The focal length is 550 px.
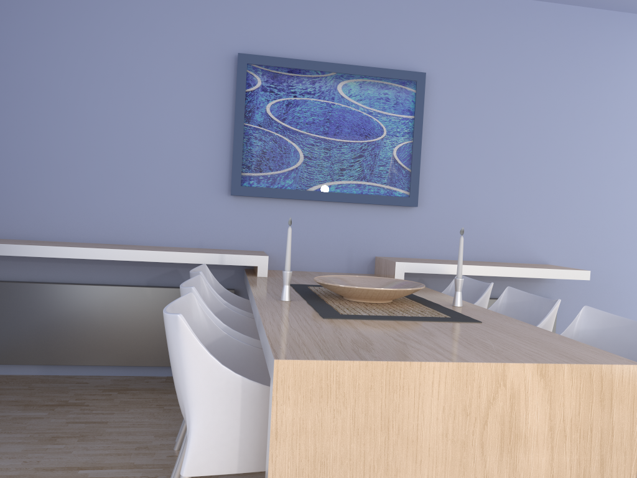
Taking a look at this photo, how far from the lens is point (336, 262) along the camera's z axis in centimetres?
373

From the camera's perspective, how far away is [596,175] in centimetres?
402

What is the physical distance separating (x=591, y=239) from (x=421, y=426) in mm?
3196

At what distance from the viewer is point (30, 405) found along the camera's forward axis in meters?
2.92

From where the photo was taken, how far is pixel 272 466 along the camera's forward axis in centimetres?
133

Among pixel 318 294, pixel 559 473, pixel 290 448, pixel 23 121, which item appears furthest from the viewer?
pixel 23 121

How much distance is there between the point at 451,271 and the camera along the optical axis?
3.38 metres

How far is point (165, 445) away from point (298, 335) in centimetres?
127

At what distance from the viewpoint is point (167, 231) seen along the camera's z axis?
11.6ft

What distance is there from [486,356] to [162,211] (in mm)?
2561

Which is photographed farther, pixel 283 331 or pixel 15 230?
pixel 15 230

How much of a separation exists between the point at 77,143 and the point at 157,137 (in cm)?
49

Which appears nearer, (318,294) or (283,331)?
(283,331)

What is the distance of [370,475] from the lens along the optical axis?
1375 millimetres

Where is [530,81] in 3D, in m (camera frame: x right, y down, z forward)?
(1.50, -1.12, 3.91)

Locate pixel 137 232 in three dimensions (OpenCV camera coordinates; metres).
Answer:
(-1.15, -0.04, 3.51)

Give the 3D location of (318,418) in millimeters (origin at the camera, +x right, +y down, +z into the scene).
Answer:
(1, 438, 1347)

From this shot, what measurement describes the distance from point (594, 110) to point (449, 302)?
2.35 meters

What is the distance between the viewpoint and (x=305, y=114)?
11.8 ft

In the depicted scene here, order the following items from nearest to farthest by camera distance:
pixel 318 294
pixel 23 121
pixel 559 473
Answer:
1. pixel 559 473
2. pixel 318 294
3. pixel 23 121

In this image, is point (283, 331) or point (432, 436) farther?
point (283, 331)

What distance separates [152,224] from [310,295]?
4.97ft

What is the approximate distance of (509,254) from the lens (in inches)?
155
